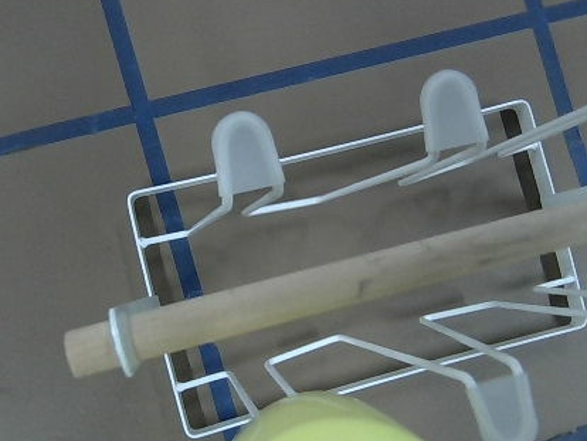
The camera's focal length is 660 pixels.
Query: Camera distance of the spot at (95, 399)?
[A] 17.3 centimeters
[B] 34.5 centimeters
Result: [B] 34.5 centimeters
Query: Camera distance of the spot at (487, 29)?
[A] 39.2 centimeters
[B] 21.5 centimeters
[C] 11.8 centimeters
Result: [A] 39.2 centimeters
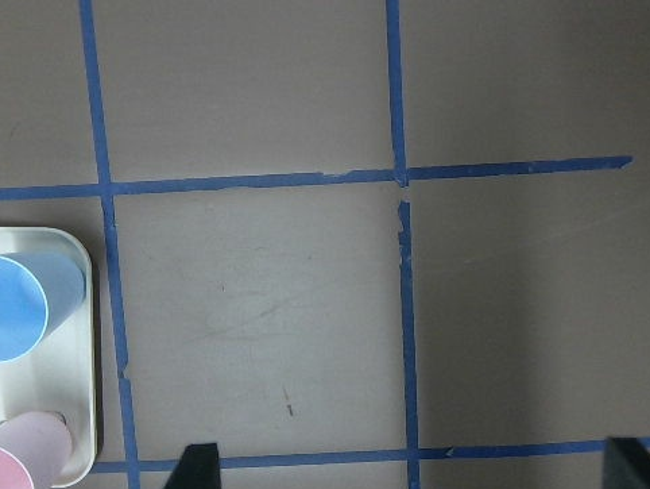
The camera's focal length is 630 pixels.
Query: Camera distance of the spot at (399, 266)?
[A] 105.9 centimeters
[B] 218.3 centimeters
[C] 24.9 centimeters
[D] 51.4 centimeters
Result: [D] 51.4 centimeters
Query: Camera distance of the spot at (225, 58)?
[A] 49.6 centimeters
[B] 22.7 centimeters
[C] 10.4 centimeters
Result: [A] 49.6 centimeters
